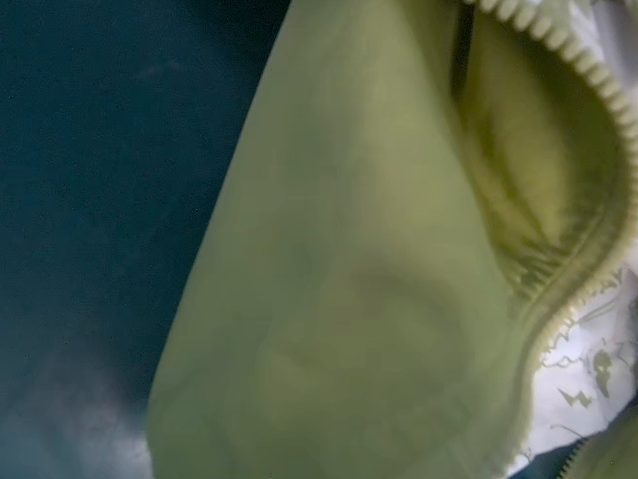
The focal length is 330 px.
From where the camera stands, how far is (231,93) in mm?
107

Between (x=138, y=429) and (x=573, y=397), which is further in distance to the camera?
(x=573, y=397)

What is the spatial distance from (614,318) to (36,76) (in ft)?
0.840

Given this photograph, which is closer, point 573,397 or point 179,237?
point 179,237

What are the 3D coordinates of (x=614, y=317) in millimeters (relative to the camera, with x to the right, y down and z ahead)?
(153, 38, 170)

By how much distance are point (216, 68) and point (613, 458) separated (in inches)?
10.17

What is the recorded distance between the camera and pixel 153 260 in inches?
4.07

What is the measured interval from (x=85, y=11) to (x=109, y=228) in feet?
0.183

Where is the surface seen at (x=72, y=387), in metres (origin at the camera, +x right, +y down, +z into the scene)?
(-0.078, 0.044, 0.099)

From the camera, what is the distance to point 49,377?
0.097 meters

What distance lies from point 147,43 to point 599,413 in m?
0.255

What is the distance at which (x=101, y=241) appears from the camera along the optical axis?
0.324ft

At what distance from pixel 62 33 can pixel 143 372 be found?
0.095 metres

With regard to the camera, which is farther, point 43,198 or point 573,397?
point 573,397

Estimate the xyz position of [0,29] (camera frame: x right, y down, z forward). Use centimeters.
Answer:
(-8.4, -5.1, 8.9)

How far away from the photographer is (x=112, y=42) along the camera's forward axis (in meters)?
0.096

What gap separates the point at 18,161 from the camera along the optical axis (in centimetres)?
9.1

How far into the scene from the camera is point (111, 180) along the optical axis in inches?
3.87

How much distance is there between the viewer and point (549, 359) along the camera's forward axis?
15.9cm

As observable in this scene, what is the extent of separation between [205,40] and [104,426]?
119 millimetres

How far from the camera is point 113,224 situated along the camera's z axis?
0.099 meters
